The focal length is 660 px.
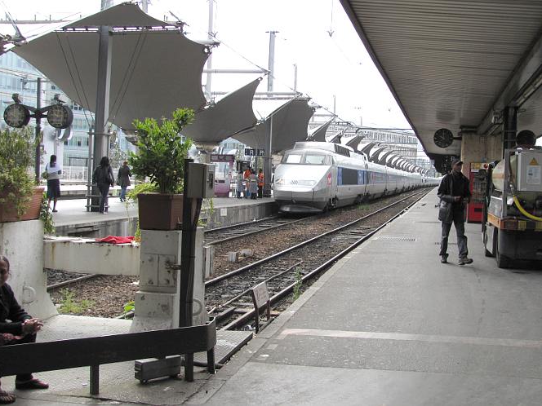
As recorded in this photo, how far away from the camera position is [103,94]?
19918 mm

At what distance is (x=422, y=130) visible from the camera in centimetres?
3264

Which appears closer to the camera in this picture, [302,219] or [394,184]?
[302,219]

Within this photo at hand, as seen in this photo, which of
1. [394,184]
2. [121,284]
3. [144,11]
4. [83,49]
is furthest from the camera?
[394,184]

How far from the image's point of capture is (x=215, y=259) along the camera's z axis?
13.6m

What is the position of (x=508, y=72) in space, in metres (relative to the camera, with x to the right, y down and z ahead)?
(5.20, -2.86, 14.34)

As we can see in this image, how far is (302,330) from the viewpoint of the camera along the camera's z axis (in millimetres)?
6813

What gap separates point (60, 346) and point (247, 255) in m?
9.77

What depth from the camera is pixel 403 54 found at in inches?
512

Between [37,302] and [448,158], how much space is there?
40.6m

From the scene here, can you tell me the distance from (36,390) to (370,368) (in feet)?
8.77

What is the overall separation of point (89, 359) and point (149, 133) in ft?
7.41

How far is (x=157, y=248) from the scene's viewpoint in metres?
5.86

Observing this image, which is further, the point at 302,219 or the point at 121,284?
the point at 302,219

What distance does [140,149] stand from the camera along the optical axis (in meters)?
6.05

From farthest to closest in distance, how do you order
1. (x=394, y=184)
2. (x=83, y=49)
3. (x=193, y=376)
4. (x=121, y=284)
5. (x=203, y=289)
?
(x=394, y=184), (x=83, y=49), (x=121, y=284), (x=203, y=289), (x=193, y=376)

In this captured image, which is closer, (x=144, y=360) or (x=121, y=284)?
(x=144, y=360)

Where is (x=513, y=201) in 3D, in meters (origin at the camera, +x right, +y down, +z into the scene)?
(4.08, -0.02, 11.00)

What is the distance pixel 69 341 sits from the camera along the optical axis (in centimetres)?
470

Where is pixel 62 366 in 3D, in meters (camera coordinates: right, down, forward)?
(-1.48, 1.16, 4.68)

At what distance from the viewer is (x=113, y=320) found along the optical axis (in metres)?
6.73

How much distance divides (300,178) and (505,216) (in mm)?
15640

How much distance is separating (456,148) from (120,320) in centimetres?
3950
